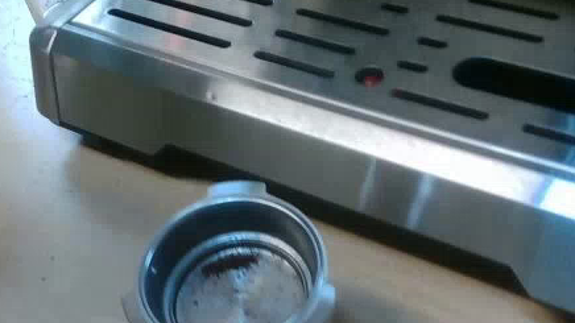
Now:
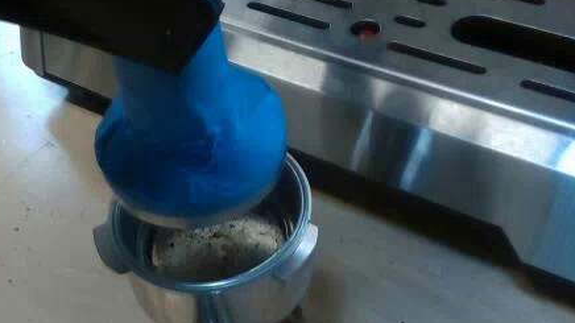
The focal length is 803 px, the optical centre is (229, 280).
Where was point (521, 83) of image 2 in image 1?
[523, 128]
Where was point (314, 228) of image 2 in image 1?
[331, 289]
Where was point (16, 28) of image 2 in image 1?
[29, 73]
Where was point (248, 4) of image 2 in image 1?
[255, 53]
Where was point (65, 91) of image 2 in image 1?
[80, 136]
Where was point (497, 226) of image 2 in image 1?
[504, 263]
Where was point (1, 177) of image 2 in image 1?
[25, 226]
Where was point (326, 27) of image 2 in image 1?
[331, 75]
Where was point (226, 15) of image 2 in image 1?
[234, 66]
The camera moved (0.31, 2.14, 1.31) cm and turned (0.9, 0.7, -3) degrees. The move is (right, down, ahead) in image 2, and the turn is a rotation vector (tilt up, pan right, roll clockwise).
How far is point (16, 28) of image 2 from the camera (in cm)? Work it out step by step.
In image 1: (29, 73)
Lens distortion: small
Corrected for the turn = (29, 73) rotated by (-0.9, -0.7, 3) degrees = (30, 75)
Disparity in y = 75 − 28 = 47 px
Pixels from centre = 75 − 280 = -205 px
Depth = (focal length × move down − pixels from centre × move ahead) / disparity = (803 × 2.14 − (-205) × 1.31) / 47 = (1718.42 − (-268.55)) / 47 = 1986.97 / 47 = 42.3 cm
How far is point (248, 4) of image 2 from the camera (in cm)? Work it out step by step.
In image 1: (255, 53)
Lens distortion: small
Corrected for the turn = (255, 53) rotated by (-0.9, -0.7, 3) degrees = (257, 68)
Disparity in y = 68 − 4 = 64 px
Pixels from centre = 68 − 280 = -212 px
Depth = (focal length × move down − pixels from centre × move ahead) / disparity = (803 × 2.14 − (-212) × 1.31) / 64 = (1718.42 − (-277.72)) / 64 = 1996.14 / 64 = 31.2 cm
